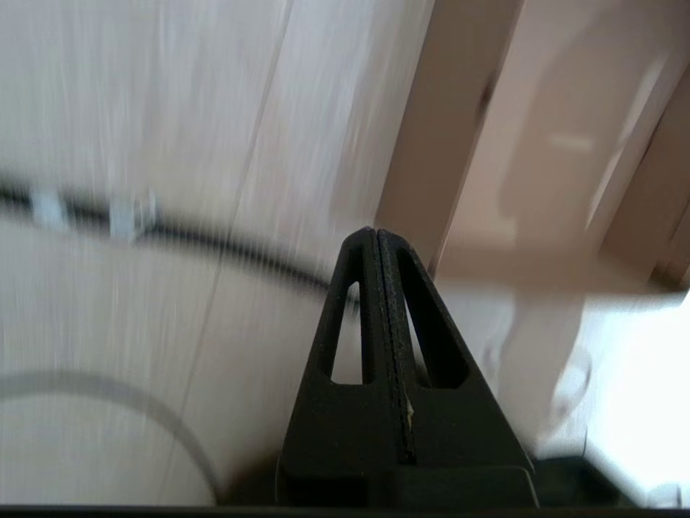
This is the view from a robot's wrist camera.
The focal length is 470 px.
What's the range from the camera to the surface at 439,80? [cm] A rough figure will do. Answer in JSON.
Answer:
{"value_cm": 39}
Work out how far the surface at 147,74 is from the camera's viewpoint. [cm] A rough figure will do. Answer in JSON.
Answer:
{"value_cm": 36}
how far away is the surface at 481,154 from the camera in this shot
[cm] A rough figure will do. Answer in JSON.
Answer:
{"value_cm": 47}
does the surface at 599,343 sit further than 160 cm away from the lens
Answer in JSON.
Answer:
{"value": false}
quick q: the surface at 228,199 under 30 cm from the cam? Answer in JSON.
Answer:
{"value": false}
